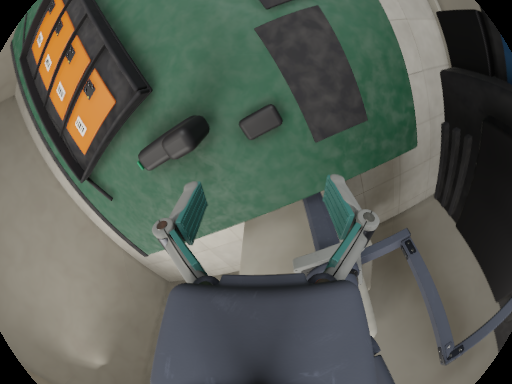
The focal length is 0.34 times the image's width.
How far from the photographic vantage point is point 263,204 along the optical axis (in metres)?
0.572

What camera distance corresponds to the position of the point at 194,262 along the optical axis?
75 millimetres

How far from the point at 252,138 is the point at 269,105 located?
0.300 feet

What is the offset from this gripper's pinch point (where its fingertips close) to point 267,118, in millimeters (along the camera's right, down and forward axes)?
(20, -169, 247)

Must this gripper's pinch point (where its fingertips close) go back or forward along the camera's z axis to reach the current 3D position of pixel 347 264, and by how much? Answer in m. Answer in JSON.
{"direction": "back", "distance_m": 0.063}

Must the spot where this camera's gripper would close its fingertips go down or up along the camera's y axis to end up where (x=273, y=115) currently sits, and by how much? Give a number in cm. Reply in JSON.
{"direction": "up", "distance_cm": 17.5}

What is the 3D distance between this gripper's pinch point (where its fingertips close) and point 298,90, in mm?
338

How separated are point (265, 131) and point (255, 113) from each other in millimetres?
50

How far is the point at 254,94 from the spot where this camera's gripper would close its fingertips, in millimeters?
328

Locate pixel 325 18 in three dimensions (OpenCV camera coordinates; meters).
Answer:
(0.159, -0.397, 0.238)

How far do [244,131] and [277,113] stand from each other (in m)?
0.090

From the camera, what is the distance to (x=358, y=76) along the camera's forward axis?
1.047 feet

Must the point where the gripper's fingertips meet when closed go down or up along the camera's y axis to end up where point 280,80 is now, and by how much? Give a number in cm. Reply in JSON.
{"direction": "up", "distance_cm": 25.7}

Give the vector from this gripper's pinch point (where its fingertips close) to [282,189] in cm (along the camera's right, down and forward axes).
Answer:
(7.5, -0.6, 39.8)

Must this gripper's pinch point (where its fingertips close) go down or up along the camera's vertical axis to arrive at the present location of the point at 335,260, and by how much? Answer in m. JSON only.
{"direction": "down", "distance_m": 0.033}

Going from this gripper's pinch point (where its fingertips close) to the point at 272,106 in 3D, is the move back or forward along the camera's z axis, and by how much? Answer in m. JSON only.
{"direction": "forward", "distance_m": 0.233}

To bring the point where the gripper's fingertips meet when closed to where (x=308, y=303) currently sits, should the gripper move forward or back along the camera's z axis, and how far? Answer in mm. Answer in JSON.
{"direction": "back", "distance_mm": 91}

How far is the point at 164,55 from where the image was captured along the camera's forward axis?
0.300m

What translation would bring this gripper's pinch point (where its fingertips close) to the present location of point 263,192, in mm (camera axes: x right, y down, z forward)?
(17, 3, 407)

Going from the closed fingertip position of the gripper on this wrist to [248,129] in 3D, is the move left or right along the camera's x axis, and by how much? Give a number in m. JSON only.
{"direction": "left", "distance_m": 0.024}
